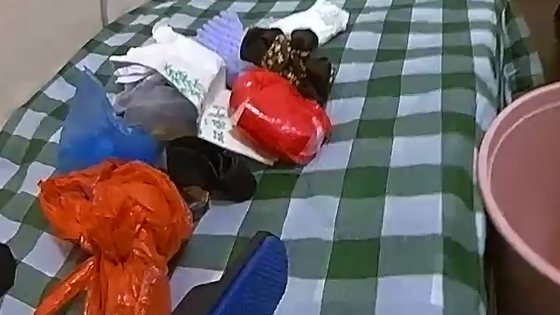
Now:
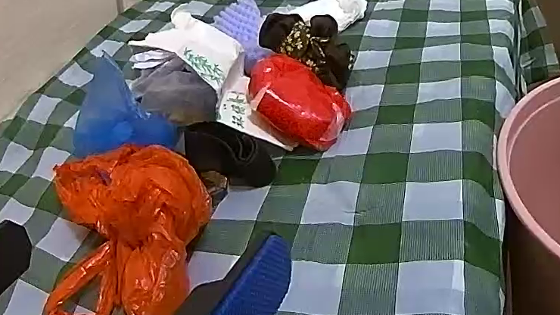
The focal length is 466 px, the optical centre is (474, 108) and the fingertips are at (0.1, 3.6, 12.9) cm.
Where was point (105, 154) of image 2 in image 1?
[88, 170]
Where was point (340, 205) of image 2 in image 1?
[319, 220]
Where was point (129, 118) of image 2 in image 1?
[111, 133]
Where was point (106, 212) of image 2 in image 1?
[89, 228]
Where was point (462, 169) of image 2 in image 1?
[441, 182]
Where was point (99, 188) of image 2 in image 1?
[82, 203]
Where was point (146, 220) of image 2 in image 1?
[128, 237]
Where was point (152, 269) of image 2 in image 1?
[134, 286]
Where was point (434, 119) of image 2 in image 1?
[413, 132]
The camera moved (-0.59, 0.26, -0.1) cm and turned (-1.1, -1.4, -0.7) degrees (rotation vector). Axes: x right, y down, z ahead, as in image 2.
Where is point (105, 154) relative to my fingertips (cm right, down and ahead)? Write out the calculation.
Match in image 1: (88, 170)
Lens distortion: too large to triangulate
Depth ~ 22.2 cm
Right of the camera ~ -23.1 cm
Down from the camera ~ 2.9 cm
Offset = (right, down, depth) - fingertips = (-23.1, 2.9, 22.2) - (0.1, 3.6, 12.9) = (-23.2, -0.7, 9.3) cm
Between the fingers? no
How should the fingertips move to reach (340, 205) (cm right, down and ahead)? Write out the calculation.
Match in image 1: (319, 220)
Lens distortion: too large to triangulate
Depth ~ 25.1 cm
Right of the camera ~ -7.6 cm
Down from the camera ~ 5.5 cm
Offset = (right, down, depth) - fingertips = (-7.6, 5.5, 25.1) - (0.1, 3.6, 12.9) = (-7.7, 1.9, 12.2) cm
Between the fingers? no
